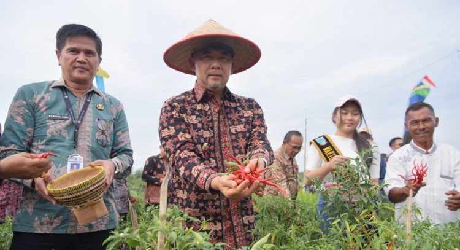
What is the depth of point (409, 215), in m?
1.526
